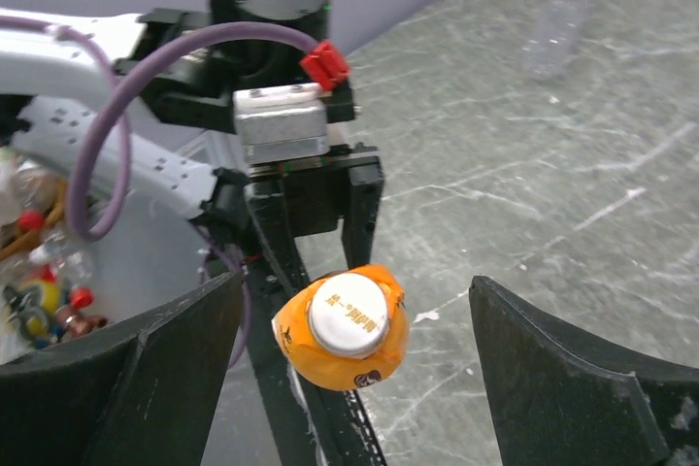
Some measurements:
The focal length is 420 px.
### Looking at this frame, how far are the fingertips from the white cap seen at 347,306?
1.5cm

